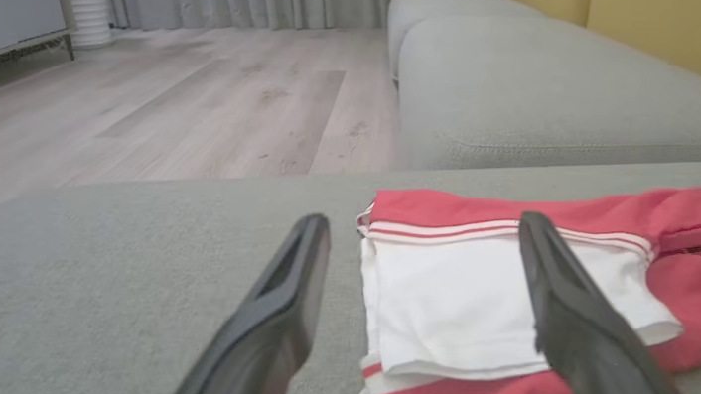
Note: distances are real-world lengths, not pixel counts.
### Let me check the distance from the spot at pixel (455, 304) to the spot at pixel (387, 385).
roughly 5.4 centimeters

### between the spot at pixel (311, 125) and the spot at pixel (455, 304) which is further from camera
The spot at pixel (311, 125).

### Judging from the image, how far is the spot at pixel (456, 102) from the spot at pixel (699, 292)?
Best guess: 51.6 centimeters.

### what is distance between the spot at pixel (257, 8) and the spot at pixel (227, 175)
They're about 261.4 centimeters apart.

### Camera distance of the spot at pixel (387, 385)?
Close to 19.2 centimeters.

